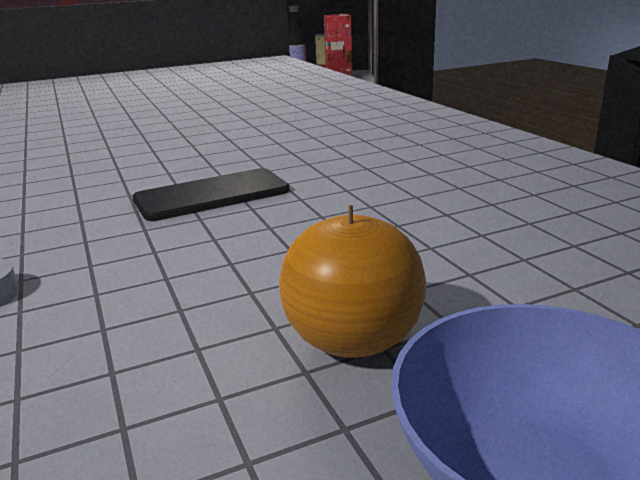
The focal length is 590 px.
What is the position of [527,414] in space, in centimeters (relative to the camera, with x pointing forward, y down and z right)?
(28.6, 8.5, 10.1)

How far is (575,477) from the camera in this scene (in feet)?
0.826

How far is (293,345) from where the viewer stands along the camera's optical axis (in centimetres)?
35.3

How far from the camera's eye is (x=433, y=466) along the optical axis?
209 millimetres

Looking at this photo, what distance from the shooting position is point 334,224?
324mm

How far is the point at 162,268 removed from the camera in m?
0.451

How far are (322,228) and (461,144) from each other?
0.442m

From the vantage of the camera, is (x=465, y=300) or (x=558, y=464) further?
(x=465, y=300)

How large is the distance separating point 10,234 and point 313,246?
34.1cm

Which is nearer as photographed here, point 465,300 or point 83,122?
point 465,300

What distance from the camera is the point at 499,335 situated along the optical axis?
29.8cm

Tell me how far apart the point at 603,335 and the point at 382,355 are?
0.384ft

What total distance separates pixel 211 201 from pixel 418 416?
34.7 centimetres

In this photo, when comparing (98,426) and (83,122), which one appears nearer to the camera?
(98,426)

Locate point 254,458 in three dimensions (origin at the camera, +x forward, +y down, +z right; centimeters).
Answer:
(27.4, 10.1, -3.0)

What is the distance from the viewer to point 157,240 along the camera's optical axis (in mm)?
498

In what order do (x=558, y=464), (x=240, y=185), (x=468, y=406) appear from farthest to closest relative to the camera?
(x=240, y=185) > (x=468, y=406) > (x=558, y=464)

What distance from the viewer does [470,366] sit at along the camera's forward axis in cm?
29.4

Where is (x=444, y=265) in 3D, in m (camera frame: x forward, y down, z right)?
(0.437, 0.019, 0.092)

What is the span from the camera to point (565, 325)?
0.961 ft

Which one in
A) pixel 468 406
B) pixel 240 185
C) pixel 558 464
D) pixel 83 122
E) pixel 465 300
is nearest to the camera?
pixel 558 464

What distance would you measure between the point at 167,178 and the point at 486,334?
0.442 meters

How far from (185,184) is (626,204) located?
1.368ft
